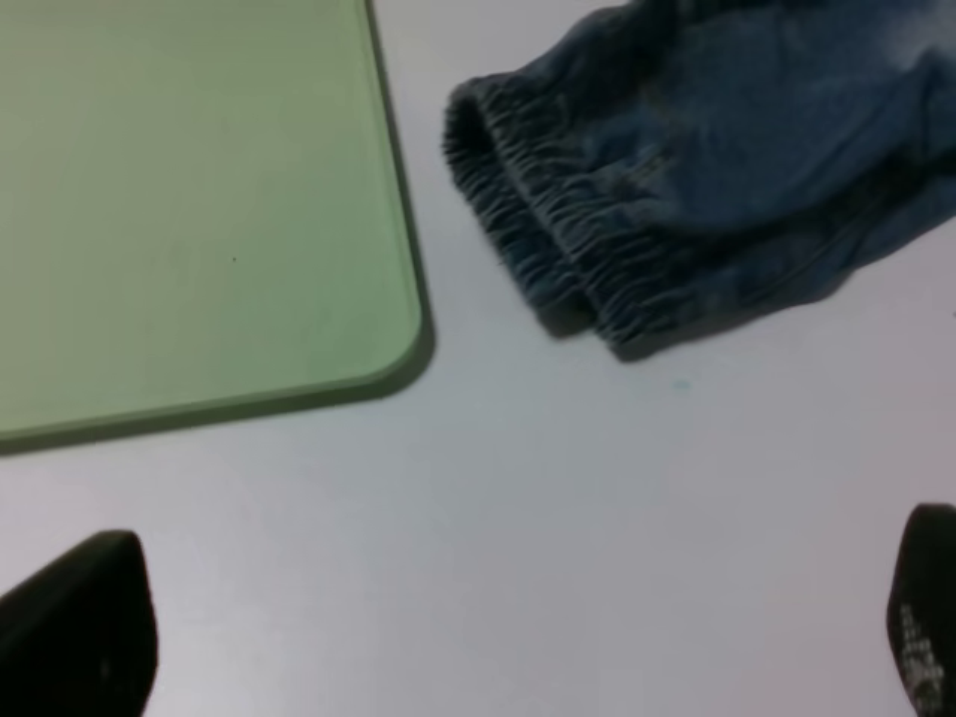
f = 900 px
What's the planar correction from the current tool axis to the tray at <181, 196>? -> Translate 11.5 centimeters left and 0.0 centimeters up.
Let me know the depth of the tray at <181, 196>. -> Estimated at 33.9 centimeters.
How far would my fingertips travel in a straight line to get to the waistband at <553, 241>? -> The waistband at <553, 241> is 19.1 centimeters away.
